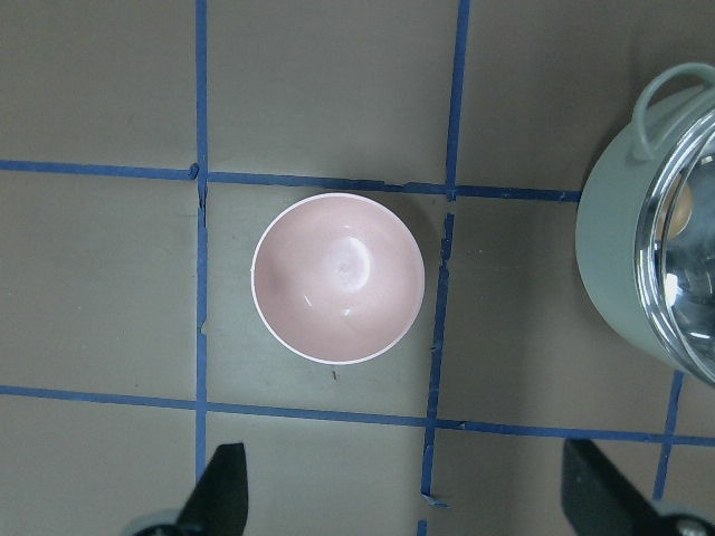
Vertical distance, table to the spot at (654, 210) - 12.5 cm
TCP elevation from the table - 35.2 cm
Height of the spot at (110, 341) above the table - 0.0 cm
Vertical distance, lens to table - 50.0 cm
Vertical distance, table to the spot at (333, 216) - 2.0 cm
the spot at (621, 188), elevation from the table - 8.3 cm
